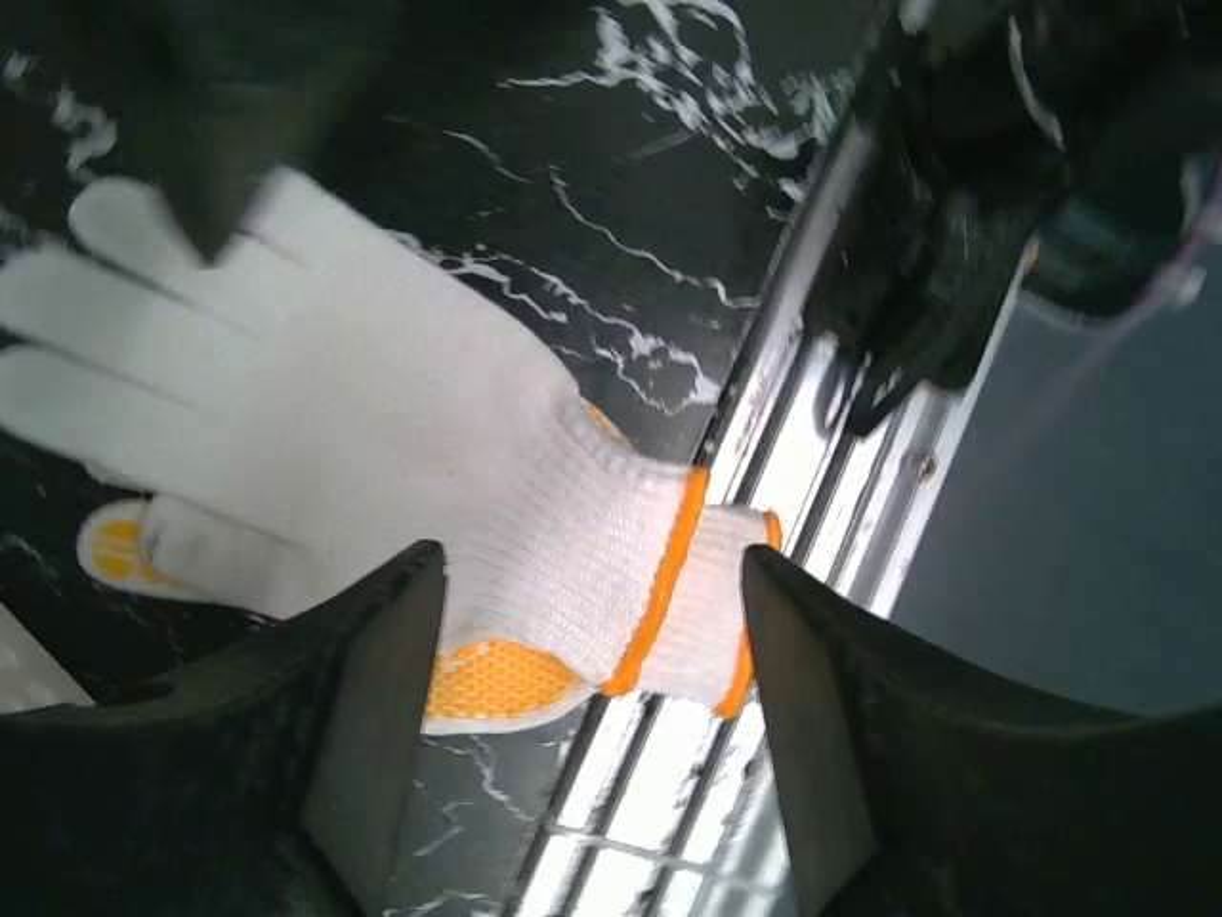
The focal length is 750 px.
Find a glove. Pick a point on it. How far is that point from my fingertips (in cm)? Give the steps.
Where the fingertips would meet: pixel (592, 559), depth ≈ 14.9 cm
Glove: pixel (319, 402), depth ≈ 24.6 cm
Ahead = object depth − fingertip depth = 24.6 − 14.9 = 9.7 cm
Right of the fingertips ≈ -9.0 cm
Down from the fingertips ≈ -3.9 cm
Total distance = √(ahead² + right² + down²) = √(9.7² + (-9.0)² + (-3.9)²) = 13.8 cm
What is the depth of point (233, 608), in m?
0.25
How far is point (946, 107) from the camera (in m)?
0.26
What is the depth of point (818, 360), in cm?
28.6
